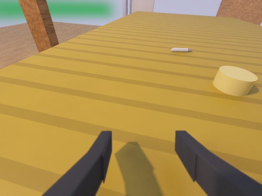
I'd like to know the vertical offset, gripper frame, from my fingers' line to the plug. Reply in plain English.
Looking through the wrist camera, the vertical separation between the gripper's forward line and the plug is 4.3 in up.
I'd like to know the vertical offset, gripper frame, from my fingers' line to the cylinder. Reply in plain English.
Looking through the wrist camera, the vertical separation between the gripper's forward line and the cylinder is 1.6 in up.
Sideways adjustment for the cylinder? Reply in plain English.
The horizontal offset in the image from the tool tip to the cylinder is 5.0 in to the right.
